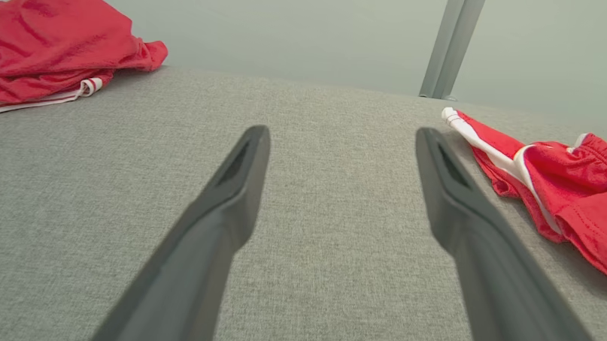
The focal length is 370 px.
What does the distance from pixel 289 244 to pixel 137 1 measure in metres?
0.635

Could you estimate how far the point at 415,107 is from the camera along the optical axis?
43.3 centimetres

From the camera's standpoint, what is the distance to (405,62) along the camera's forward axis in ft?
2.401

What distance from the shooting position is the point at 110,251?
233 mm

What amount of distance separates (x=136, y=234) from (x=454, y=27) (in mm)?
684

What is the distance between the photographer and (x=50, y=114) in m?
0.336

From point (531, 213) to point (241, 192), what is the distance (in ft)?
0.904

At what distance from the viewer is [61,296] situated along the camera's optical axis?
21.1 centimetres

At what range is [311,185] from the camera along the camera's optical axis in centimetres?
29.3

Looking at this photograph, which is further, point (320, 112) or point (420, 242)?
point (320, 112)

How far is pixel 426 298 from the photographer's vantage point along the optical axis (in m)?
0.229

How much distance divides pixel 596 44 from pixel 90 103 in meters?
0.903

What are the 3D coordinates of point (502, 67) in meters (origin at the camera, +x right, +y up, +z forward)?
(0.425, 0.217, 0.736)

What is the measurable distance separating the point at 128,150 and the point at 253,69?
486 mm

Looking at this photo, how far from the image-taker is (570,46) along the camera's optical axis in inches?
27.53

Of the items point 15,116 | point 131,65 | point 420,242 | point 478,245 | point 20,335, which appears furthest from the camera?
point 131,65

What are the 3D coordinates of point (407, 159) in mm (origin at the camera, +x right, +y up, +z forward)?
(95, 10, 333)

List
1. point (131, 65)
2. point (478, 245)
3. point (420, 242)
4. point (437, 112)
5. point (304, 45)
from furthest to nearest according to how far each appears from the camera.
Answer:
point (304, 45)
point (437, 112)
point (131, 65)
point (420, 242)
point (478, 245)

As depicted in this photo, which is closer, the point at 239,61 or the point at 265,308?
the point at 265,308

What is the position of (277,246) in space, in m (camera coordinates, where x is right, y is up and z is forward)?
(-0.016, -0.048, 0.246)

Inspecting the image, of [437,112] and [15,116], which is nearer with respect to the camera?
[15,116]

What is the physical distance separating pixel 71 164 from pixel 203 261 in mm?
266

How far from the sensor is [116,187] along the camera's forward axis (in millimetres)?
272
